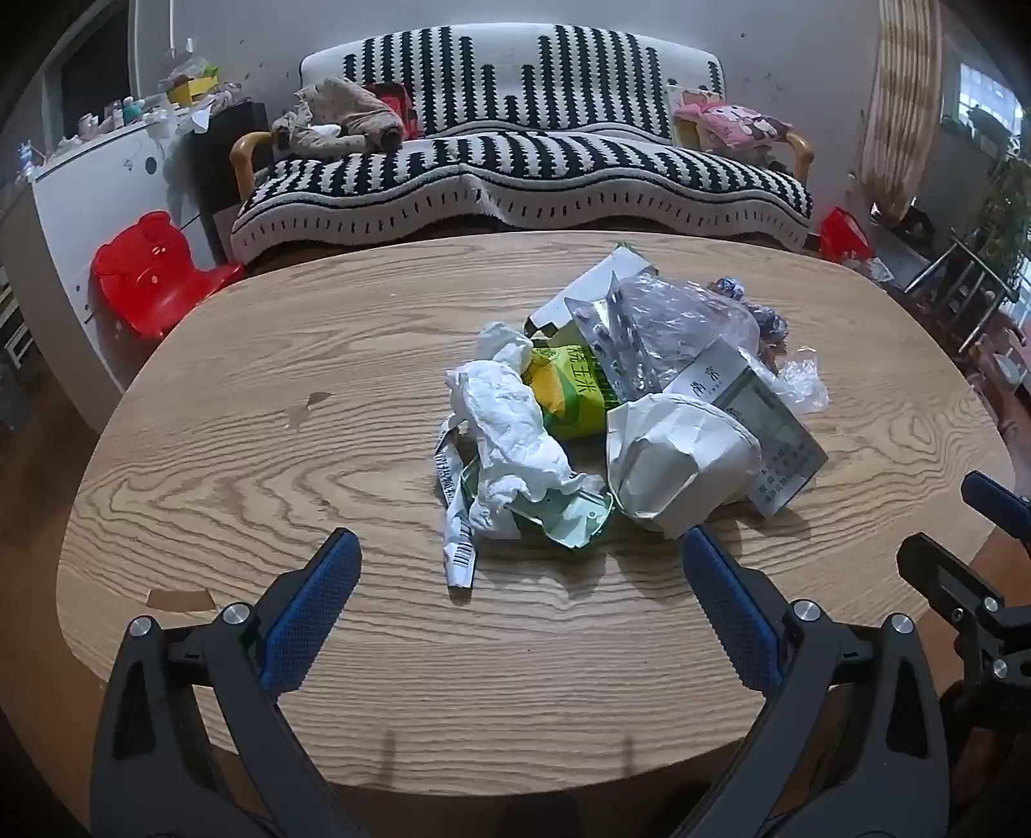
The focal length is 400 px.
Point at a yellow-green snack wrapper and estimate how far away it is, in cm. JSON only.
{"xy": [571, 394], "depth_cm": 22.0}
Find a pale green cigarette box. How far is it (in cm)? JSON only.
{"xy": [754, 400], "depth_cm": 20.1}
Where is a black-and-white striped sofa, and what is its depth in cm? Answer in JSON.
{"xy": [516, 162], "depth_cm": 77.5}
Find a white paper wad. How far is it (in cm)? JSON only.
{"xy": [677, 458], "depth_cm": 16.7}
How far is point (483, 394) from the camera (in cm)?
20.5
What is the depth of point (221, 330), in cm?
35.6
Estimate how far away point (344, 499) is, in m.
0.219
